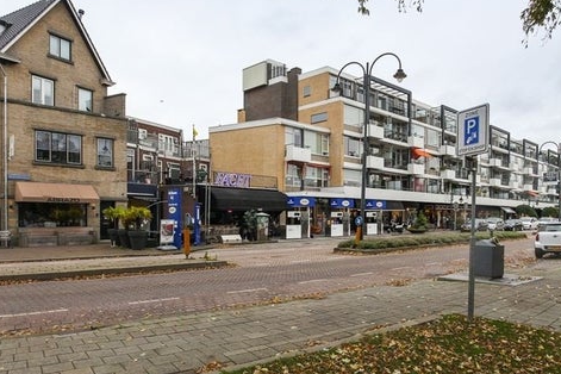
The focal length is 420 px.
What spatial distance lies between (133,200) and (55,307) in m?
23.1

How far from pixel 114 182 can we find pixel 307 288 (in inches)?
823

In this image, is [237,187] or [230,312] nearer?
[230,312]

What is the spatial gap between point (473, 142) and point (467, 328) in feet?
9.29

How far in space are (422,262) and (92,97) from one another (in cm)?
2354

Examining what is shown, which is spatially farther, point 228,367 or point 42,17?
point 42,17

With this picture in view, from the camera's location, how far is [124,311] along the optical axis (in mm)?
7899

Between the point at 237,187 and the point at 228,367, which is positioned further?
the point at 237,187

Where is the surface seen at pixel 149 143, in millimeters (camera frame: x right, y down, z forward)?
(-13433, -4380, 44061)

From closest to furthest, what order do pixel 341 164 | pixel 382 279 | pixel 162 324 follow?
pixel 162 324
pixel 382 279
pixel 341 164

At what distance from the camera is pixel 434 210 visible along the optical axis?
54.0 meters

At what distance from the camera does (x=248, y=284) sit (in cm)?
1131

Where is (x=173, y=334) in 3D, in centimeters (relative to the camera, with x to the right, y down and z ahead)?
(-150, 207, 583)

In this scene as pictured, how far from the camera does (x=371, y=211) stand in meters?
41.8

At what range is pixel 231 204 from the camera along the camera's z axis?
3036 cm

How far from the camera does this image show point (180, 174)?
37405 millimetres

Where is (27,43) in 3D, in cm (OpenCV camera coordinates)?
(-1468, -830, 2546)

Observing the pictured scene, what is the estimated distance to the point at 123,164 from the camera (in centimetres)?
2846

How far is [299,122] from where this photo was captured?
141 feet

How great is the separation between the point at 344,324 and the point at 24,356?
4294 millimetres

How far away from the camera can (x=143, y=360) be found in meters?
4.78

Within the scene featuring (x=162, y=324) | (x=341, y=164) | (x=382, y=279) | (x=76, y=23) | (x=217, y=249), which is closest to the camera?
(x=162, y=324)

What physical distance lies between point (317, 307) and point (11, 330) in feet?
16.3
